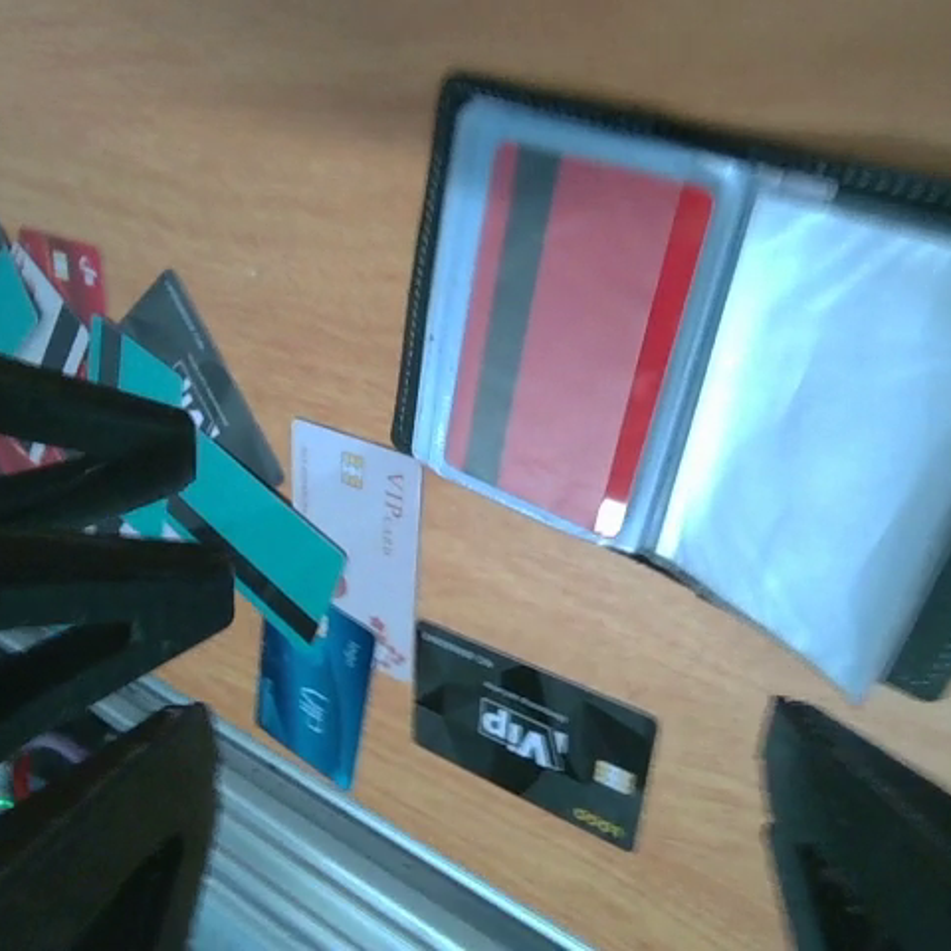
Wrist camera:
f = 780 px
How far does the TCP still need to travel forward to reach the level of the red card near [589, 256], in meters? It's 0.109m.
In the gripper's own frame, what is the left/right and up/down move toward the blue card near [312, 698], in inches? It's 2.7in to the left and 5.5in down.
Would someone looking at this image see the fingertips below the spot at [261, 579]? Yes.
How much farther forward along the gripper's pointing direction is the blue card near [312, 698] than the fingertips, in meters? Approx. 0.163m.
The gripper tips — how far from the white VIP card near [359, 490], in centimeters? Close to 16.6cm.
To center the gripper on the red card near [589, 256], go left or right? The red card near [589, 256]? right.
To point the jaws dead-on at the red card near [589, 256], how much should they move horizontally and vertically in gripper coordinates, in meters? Shift 0.022m to the right and 0.039m up.
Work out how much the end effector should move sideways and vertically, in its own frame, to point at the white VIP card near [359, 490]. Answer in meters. Shift 0.042m to the left and 0.045m down.
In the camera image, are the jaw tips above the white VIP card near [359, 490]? No.
